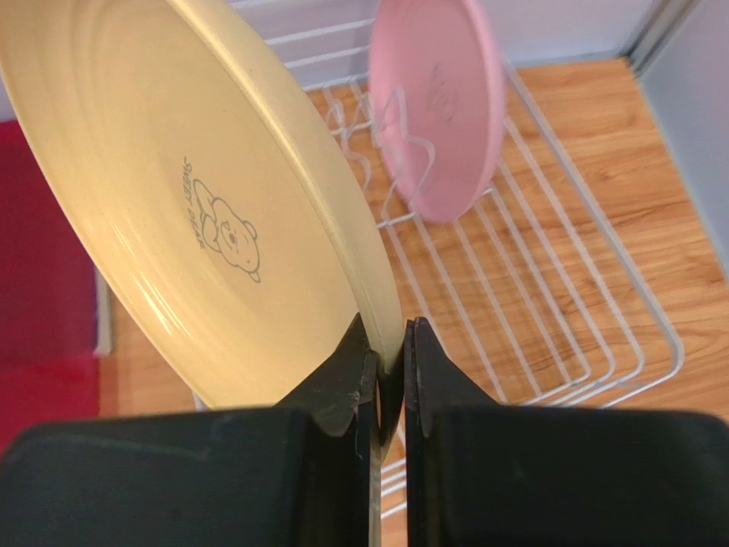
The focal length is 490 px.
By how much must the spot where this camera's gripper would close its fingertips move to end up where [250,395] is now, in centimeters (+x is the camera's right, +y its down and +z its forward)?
(-5.7, 3.5, 6.2)

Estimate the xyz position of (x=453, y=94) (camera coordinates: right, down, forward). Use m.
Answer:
(0.069, -0.136, 0.369)

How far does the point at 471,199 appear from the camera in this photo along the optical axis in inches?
14.15

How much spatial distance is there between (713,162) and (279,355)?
1.730ft

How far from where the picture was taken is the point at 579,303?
17.61 inches

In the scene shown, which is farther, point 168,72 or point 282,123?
point 168,72

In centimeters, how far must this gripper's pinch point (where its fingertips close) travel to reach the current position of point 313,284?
3.1

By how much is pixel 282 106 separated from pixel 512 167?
0.443m

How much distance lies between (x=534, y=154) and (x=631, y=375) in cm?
23.9

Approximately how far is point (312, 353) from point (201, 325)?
6.7 centimetres

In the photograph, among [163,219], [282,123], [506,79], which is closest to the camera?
[282,123]

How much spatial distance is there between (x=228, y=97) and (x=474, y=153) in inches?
9.43

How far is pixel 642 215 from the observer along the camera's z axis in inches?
19.06

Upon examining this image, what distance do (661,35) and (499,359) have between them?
425mm

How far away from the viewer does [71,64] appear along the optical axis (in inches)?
6.93

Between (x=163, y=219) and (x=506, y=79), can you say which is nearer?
(x=163, y=219)

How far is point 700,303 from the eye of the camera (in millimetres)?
452

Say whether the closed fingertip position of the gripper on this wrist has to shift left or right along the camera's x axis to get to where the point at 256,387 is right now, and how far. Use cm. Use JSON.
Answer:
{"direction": "left", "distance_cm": 5.4}

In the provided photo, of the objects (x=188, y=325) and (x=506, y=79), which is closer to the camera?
(x=188, y=325)

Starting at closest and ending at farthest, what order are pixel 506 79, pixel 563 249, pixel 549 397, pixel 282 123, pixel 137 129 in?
1. pixel 282 123
2. pixel 137 129
3. pixel 549 397
4. pixel 563 249
5. pixel 506 79

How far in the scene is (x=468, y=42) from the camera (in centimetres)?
32.9

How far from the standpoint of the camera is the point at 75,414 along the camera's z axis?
37.6 cm

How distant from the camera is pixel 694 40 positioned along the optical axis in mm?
498

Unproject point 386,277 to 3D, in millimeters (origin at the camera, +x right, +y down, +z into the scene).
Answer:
(5, 1, 112)

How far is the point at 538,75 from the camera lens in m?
0.542

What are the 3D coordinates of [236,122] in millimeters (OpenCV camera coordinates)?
(-37, -44, 145)

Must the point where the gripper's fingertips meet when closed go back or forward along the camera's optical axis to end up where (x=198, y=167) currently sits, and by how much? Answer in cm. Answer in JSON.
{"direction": "forward", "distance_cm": 2.4}
